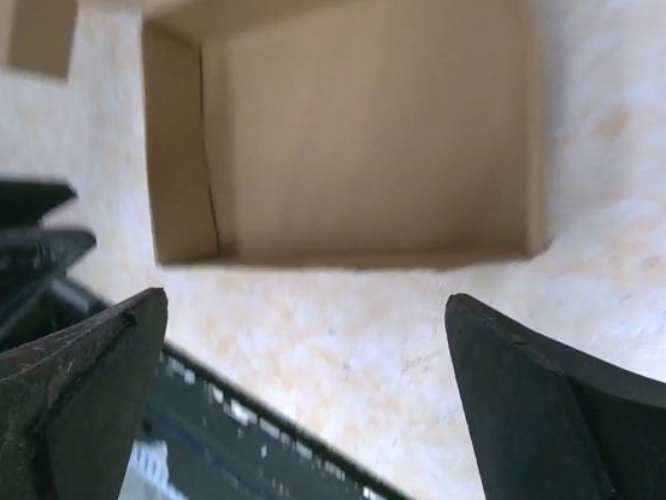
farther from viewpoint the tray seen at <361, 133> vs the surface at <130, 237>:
the surface at <130, 237>
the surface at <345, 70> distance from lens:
33 centimetres
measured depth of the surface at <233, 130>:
38 centimetres
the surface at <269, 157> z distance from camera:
37 centimetres
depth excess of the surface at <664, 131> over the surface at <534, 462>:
16 centimetres
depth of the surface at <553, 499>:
9 centimetres
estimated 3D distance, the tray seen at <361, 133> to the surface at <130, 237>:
25 centimetres
